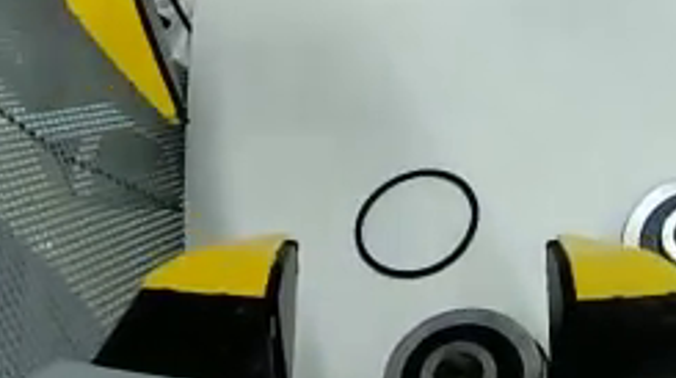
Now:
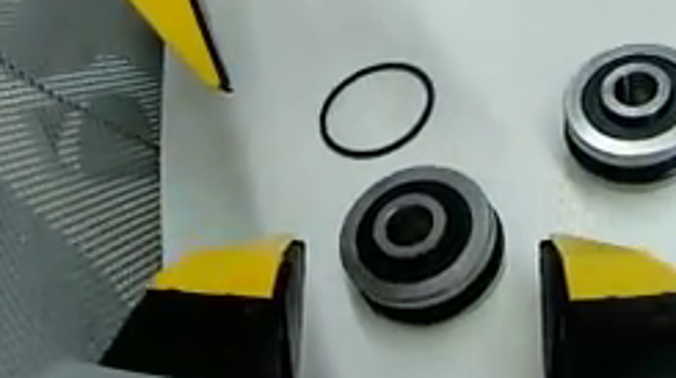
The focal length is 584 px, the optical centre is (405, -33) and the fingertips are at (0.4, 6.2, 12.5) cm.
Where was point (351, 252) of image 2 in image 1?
out of view
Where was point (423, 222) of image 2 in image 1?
[472, 372]
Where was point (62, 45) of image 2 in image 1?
[67, 107]
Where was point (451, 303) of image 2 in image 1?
out of view
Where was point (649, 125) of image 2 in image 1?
out of view
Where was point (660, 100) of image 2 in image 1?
out of view
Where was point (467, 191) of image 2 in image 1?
[517, 339]
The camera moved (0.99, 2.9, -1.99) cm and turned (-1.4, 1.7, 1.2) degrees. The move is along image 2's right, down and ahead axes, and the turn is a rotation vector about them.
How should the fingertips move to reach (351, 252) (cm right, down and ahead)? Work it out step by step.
In image 1: out of view, so can't triangulate
Depth by eye ≈ 13.6 cm
Right of the camera ≈ -1.4 cm
Down from the camera ≈ 7.3 cm
From the fingertips = (right, down, depth) − fingertips = (-1.4, 7.3, 13.6) − (0.4, 6.2, 12.5) = (-1.8, 1.1, 1.1) cm
Between the fingers? maybe
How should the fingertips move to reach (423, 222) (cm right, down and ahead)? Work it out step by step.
In image 1: (472, 372)
Lens distortion: too large to triangulate
Depth by eye ≈ 13.7 cm
Right of the camera ≈ 0.5 cm
Down from the camera ≈ 6.4 cm
From the fingertips = (right, down, depth) − fingertips = (0.5, 6.4, 13.7) − (0.4, 6.2, 12.5) = (0.1, 0.2, 1.2) cm
Between the fingers? maybe
